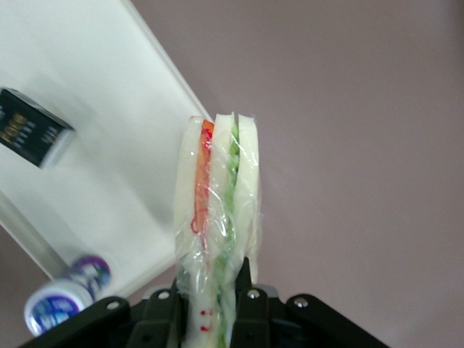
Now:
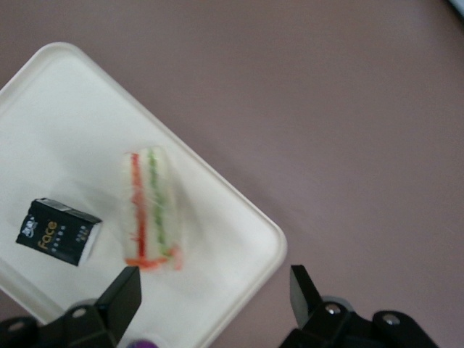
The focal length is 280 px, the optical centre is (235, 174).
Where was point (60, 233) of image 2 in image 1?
[27, 129]
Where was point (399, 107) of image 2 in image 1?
[397, 91]
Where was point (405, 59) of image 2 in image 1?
[418, 43]
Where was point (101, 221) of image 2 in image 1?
[73, 129]
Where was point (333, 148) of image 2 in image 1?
[323, 114]
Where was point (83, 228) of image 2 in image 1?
[50, 128]
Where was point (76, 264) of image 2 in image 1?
[38, 166]
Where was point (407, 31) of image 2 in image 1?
[428, 15]
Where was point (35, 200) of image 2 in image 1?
[6, 89]
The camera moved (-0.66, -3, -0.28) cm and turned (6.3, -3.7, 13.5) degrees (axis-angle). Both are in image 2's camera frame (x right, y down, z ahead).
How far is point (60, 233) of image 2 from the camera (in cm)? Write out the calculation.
Same point in image 1: (27, 129)
Lens distortion: small
Corrected for the turn = (27, 129) rotated by (-6.3, 3.7, -13.5) degrees = (53, 206)
Shift in y = 206 - 233 = -27 px
Pixels from centre = 206 - 174 = 32 px
Depth = (focal length · move down - pixels from centre · move ahead) / shift = (280 · (-3) - 32 · (-0.28)) / (-27) = (-840 - (-8.96)) / (-27) = -831.04 / (-27) = 30.8 cm
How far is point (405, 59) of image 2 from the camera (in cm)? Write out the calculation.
Same point in image 1: (418, 43)
Lens distortion: small
Corrected for the turn = (418, 43) rotated by (-6.3, 3.7, -13.5) degrees = (402, 34)
Shift in y = 34 - 59 = -25 px
Pixels from centre = 34 - 174 = -140 px
Depth = (focal length · move down - pixels from centre · move ahead) / shift = (280 · (-3) - (-140) · (-0.28)) / (-25) = (-840 - 39.2) / (-25) = -879.2 / (-25) = 35.2 cm
